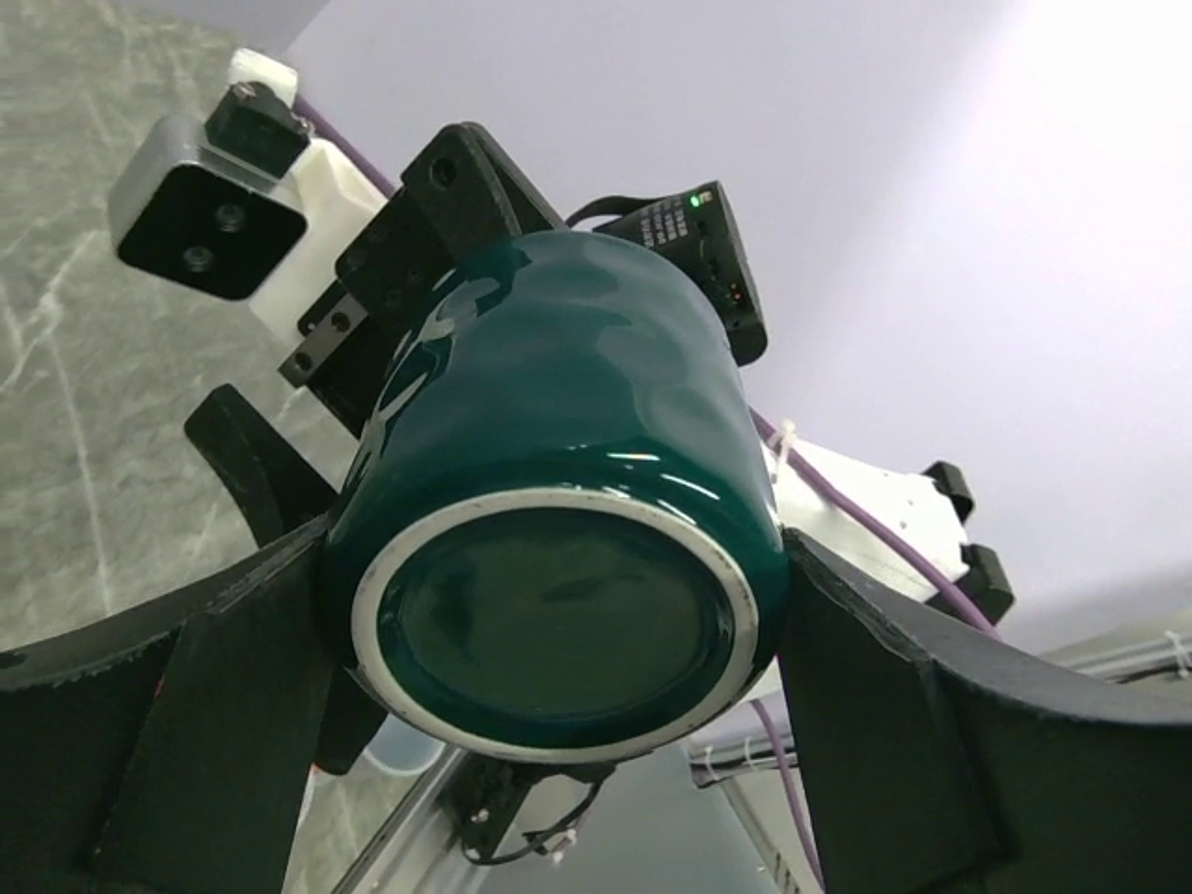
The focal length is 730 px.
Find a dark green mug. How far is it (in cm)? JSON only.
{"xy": [555, 567], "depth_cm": 11.2}
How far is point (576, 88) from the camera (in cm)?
74.9
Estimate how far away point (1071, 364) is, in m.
0.703
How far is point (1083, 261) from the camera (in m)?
0.672
